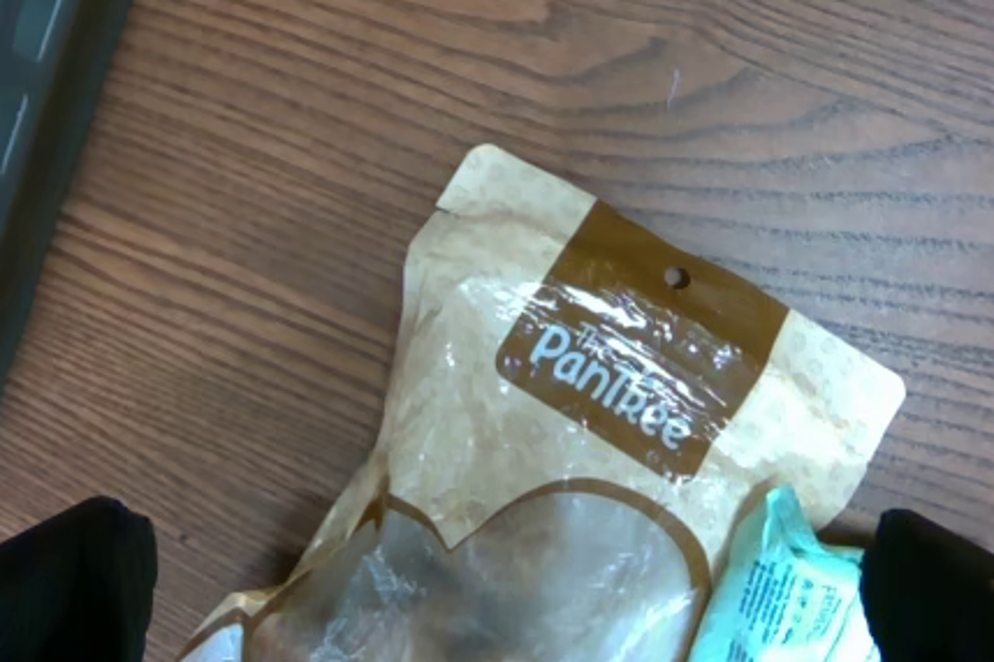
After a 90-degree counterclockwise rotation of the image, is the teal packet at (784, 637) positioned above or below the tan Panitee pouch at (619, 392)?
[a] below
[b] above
b
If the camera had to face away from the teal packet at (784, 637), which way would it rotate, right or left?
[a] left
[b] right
a
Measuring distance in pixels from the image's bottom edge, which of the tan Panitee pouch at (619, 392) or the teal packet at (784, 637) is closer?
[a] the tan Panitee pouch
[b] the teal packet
b
